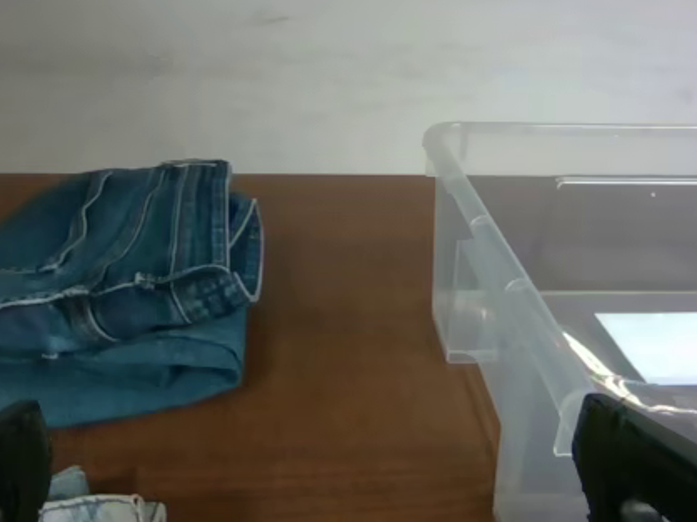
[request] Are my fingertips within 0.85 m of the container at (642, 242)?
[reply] Yes.
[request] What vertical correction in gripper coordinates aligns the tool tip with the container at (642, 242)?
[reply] It's 109 mm down.
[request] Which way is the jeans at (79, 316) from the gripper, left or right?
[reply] From what I can see, left.
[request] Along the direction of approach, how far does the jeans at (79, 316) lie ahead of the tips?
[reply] Still 177 mm.
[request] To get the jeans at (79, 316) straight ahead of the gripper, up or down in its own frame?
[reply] Go down.
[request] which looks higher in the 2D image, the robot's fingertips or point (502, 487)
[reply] The robot's fingertips are higher in the 2D image.
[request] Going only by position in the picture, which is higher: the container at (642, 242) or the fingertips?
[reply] The container at (642, 242) is higher in the picture.
